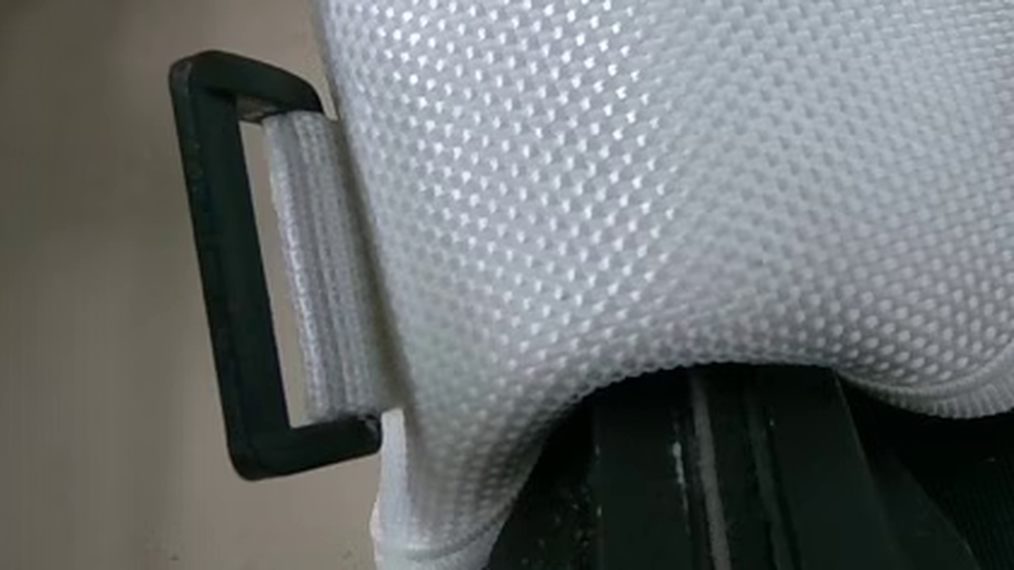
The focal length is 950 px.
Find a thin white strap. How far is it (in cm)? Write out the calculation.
Pixel: (331, 281)
Endpoints: (304, 113), (352, 411)
Span in pixels = sqrt((352 - 304)^2 + (411 - 113)^2) = 302 px
Physical span ≈ 2.4 cm
Distance from the camera = focal length * physical span / span in pixels = 950 * 2.4 / 302 = 7.5 cm
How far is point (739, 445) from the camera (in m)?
0.06
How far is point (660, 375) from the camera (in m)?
0.07
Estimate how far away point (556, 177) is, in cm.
6.8
